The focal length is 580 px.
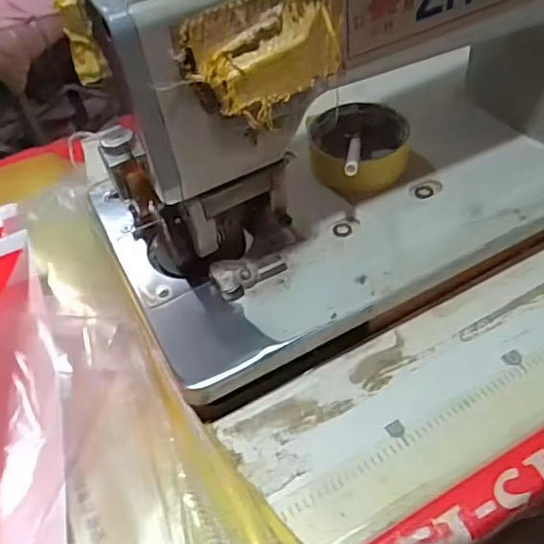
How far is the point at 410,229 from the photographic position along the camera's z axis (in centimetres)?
42.9

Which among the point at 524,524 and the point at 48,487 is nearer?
the point at 48,487

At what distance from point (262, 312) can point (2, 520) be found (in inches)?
7.70

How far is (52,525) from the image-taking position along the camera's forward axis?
0.328 m

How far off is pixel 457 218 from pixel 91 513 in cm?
31.6

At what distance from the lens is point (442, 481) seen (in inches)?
13.79

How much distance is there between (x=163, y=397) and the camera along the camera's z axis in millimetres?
371

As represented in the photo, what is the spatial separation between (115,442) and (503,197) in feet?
1.071

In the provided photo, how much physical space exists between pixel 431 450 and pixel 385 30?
0.835 ft

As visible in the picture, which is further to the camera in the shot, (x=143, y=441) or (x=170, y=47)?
(x=143, y=441)

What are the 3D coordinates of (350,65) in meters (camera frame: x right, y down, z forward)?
(0.044, -0.117, 0.328)

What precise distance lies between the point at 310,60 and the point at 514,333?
0.246 m

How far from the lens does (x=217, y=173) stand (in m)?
0.340

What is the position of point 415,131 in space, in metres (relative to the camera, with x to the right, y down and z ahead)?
(0.136, -0.133, 0.547)

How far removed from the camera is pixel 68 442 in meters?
0.357

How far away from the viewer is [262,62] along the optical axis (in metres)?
0.290

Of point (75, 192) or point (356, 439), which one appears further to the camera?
point (75, 192)

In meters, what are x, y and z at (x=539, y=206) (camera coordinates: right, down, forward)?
(0.197, -0.048, 0.425)

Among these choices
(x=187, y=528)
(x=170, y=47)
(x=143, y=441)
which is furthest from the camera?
(x=143, y=441)

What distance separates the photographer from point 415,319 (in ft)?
1.427

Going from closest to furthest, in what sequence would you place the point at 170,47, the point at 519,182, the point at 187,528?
the point at 170,47 → the point at 187,528 → the point at 519,182

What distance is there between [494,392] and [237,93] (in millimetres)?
256

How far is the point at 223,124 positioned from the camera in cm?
31.2
